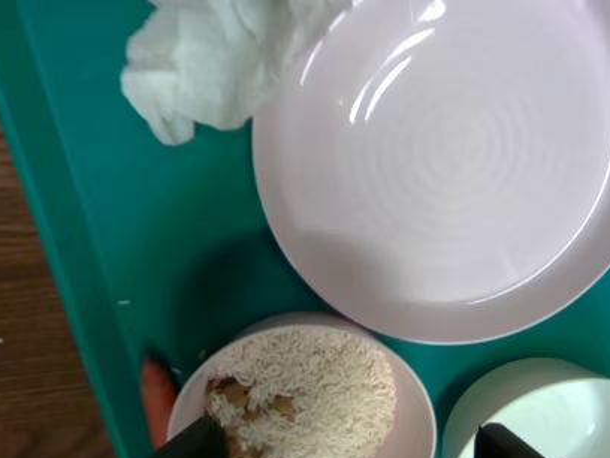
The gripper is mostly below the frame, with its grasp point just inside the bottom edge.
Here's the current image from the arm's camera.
Prompt: Teleop check — nudging the hand 5 cm forward, would it still be short of the crumpled napkin at (x=210, y=60)?
Options: No | Yes
Response: Yes

Prompt: Advance the TCP 9 cm along its approach direction: would it remain short of the carrot at (x=157, y=404)?
Options: Yes | No
Response: Yes

Prompt: Tell me the sideways distance I'd have to cover to line up with the carrot at (x=157, y=404).
Options: right 9.6 cm | left 9.6 cm
Response: left 9.6 cm

